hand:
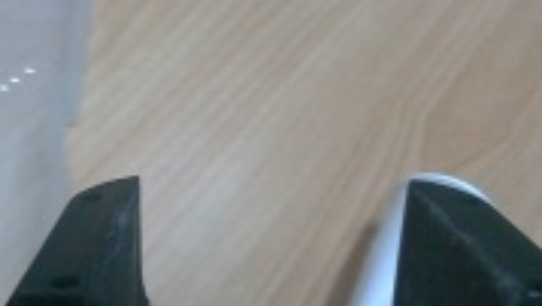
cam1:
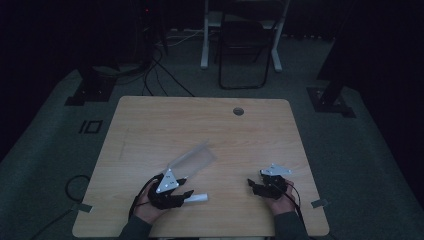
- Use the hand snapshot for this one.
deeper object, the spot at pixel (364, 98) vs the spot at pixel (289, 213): the spot at pixel (364, 98)
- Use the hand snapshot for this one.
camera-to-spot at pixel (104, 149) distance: 19.0 centimetres
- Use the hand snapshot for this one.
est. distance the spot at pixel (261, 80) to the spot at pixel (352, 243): 6.5 centimetres
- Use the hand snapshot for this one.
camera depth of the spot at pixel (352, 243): 17.6 centimetres
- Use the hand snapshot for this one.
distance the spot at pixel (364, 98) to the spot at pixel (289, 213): 5.2 centimetres
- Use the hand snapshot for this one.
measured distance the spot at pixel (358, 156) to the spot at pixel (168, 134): 5.6 centimetres
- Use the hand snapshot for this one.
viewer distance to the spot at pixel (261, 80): 21.3 centimetres
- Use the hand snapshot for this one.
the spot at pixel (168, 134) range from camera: 19.5 centimetres
